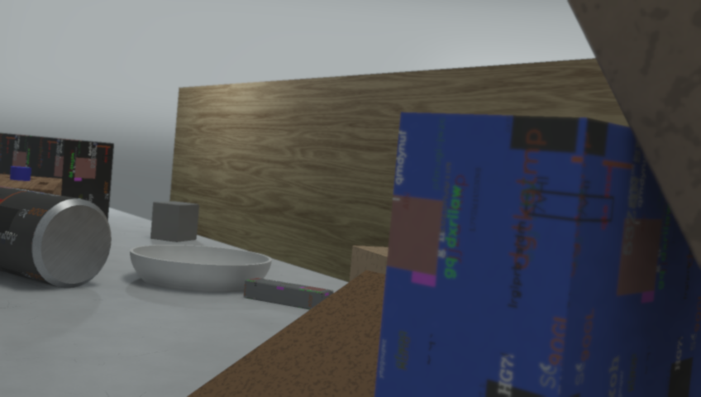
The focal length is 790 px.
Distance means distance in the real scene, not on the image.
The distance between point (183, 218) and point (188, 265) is 34 cm.
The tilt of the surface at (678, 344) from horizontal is 90°.
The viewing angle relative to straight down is 87°.
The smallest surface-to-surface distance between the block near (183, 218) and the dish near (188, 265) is 22 cm.
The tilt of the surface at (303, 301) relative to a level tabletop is 90°.
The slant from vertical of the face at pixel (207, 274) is 18°.
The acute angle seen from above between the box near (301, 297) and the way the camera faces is 66°.
